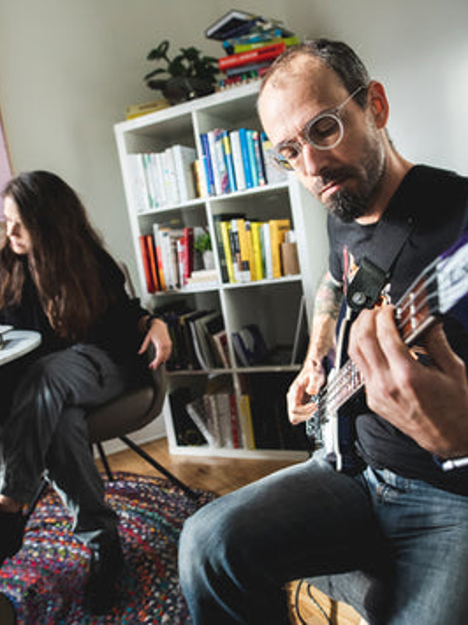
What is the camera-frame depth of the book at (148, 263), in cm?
244.1
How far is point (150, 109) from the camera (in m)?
2.404
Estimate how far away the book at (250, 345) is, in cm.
230.9
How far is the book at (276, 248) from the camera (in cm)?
217.0
